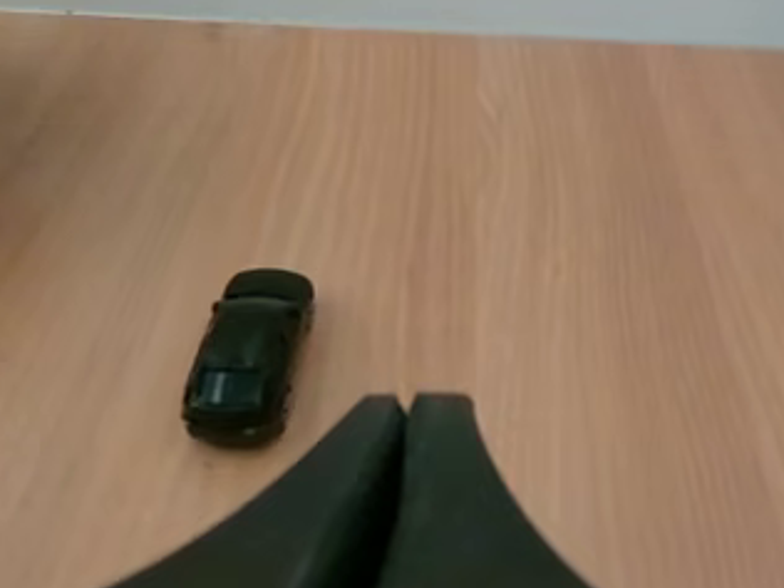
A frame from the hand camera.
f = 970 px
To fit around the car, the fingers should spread 1.1 in.
